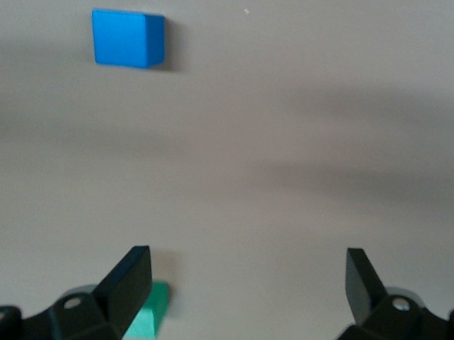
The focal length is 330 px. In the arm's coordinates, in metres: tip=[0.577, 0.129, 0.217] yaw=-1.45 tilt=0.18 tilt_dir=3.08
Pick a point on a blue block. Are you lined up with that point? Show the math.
Blue block: at (128, 39)
Where the gripper would land: (268, 130)
Gap right in the picture ≈ -0.124 m
Gap up in the picture ≈ 0.103 m
Picture right, in the arm's axes = (cos(yaw), sin(yaw)) = (cos(-1.45), sin(-1.45)) = (0.121, -0.993)
Picture up, in the arm's axes = (-sin(yaw), cos(yaw)) = (0.993, 0.121)
Move = gap right × picture right + gap up × picture up = -0.124 × (0.121, -0.993) + 0.103 × (0.993, 0.121) = (0.087, 0.136) m
Goal = tip + move = (0.577, 0.129) + (0.087, 0.136) = (0.664, 0.265) m
Length of the move = √(0.087² + 0.136²) = 0.161 m
Lined up (within 0.02 m)? 0.161 ≥ 0.02, so no
